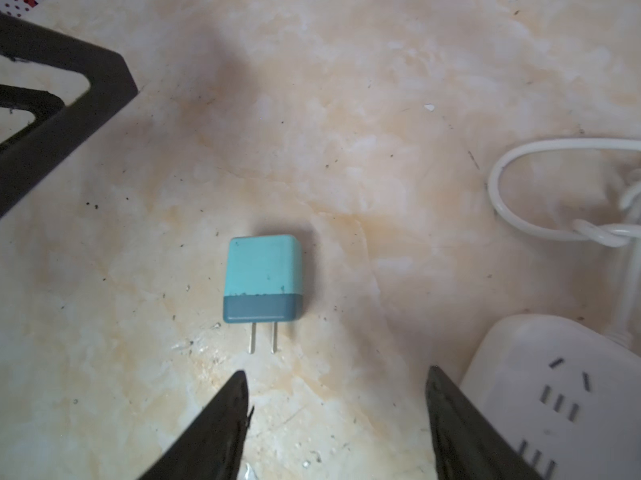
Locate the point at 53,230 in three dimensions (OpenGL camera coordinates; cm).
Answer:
(-19.5, 0.7, -20.8)

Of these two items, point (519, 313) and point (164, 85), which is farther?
point (164, 85)

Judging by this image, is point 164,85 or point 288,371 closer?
point 288,371

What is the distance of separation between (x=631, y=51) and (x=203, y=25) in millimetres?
328

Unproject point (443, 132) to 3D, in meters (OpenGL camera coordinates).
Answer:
(0.086, 0.070, -0.182)

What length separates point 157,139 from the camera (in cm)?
21.3

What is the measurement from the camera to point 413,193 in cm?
17.7

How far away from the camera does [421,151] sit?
18.2 cm

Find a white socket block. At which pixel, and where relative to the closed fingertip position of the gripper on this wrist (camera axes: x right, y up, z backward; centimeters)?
[568, 395], offset (10.9, -1.8, -2.3)

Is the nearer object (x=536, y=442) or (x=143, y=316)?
(x=536, y=442)

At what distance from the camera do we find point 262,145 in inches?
7.88

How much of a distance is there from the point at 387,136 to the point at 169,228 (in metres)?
0.17

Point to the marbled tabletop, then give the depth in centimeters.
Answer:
(360, 124), 19.3 centimeters

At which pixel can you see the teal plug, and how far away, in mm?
(263, 280), 151 mm

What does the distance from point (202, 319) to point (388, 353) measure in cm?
11.9

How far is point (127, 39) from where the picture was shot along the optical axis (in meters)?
0.24

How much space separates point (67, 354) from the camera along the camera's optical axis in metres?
0.19

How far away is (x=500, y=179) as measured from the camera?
17.0cm

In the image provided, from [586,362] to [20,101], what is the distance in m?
0.32

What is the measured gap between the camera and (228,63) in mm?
220
